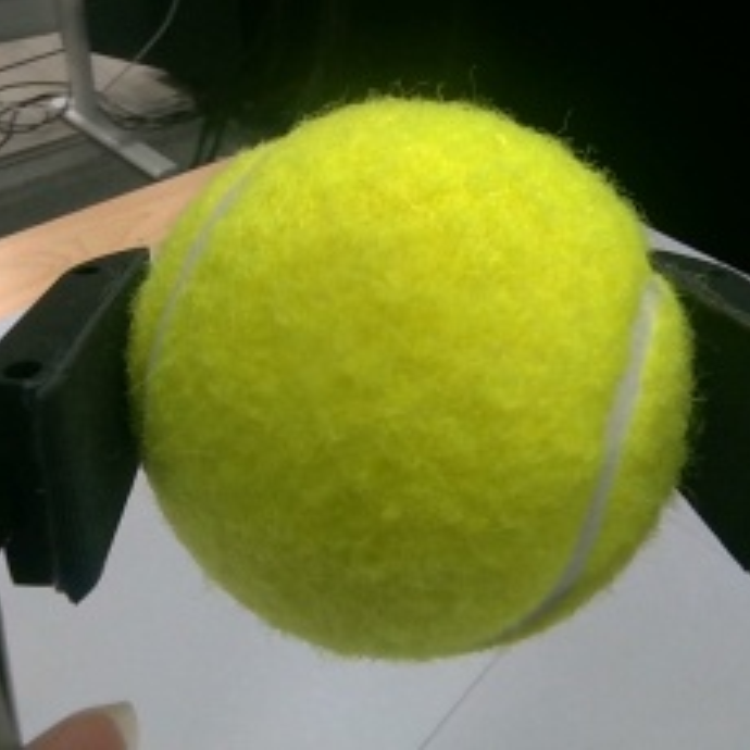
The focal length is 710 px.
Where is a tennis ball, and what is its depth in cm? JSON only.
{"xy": [409, 350], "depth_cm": 7.4}
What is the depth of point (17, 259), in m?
0.460
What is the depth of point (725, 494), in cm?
9.0
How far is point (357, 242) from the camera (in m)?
0.075
